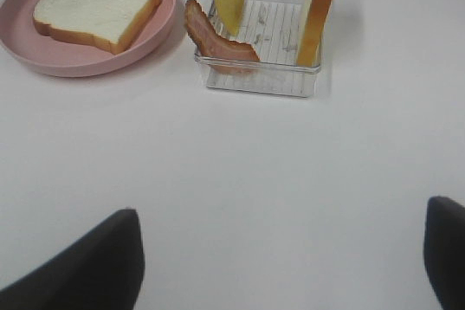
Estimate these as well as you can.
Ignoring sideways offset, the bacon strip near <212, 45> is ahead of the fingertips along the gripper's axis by 14 inches.
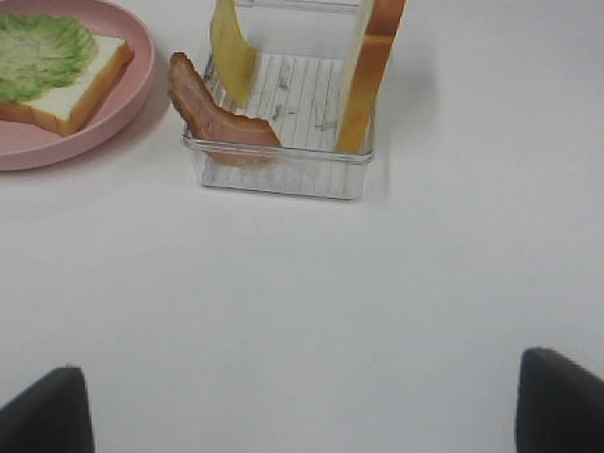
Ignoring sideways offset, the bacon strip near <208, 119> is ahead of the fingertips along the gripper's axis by 14 inches.
